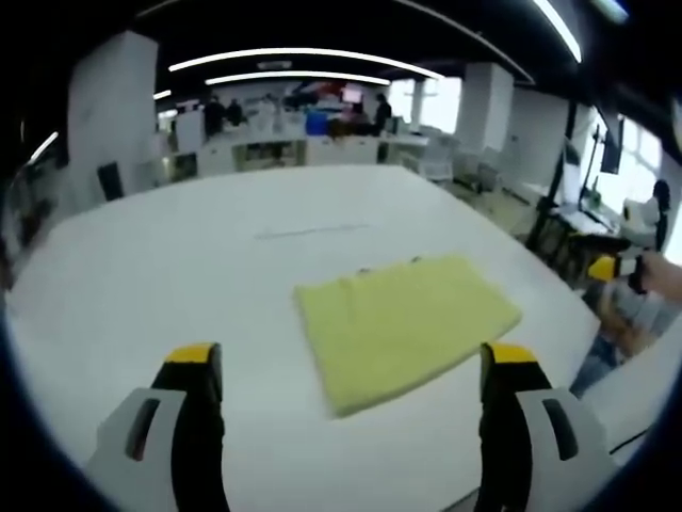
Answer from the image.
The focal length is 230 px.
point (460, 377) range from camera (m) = 0.249
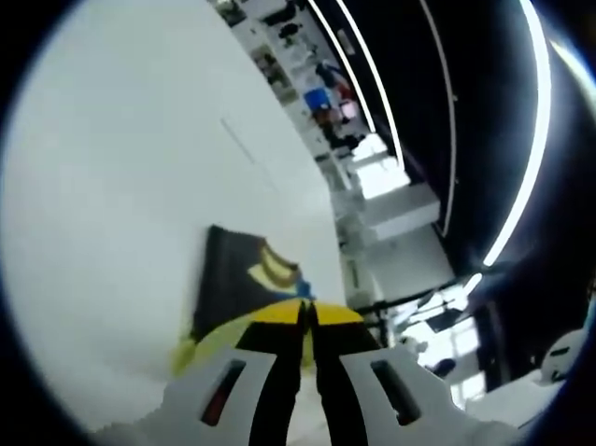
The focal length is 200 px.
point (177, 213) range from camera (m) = 0.214
